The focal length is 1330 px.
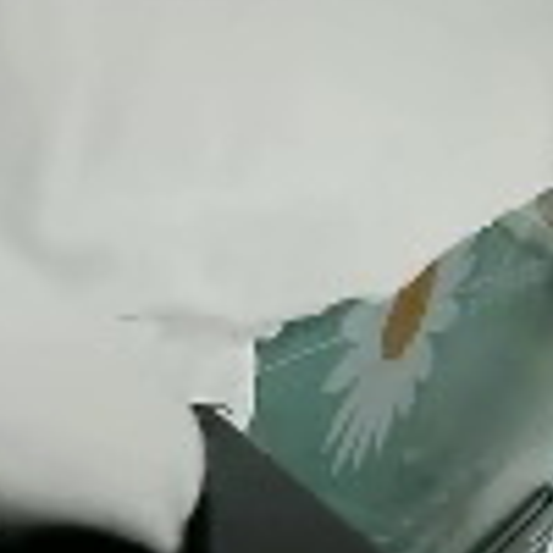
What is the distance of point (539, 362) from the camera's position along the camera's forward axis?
0.691 meters

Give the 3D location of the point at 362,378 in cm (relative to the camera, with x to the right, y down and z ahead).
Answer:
(2.9, 3.5, 46.2)

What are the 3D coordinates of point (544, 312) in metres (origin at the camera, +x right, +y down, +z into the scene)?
(0.131, 0.018, 0.663)

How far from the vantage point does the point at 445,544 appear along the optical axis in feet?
2.123

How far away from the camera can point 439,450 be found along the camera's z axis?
0.586 meters

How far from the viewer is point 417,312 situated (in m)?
0.490

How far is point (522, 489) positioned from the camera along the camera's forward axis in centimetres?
76.1

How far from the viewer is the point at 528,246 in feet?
1.942

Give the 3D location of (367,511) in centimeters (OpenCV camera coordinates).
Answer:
(3.5, 9.1, 51.8)

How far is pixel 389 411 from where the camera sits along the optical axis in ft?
1.651

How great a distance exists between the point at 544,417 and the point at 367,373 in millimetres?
308

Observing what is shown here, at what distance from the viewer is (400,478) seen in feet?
1.789

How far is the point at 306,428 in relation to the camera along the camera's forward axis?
42.9 centimetres
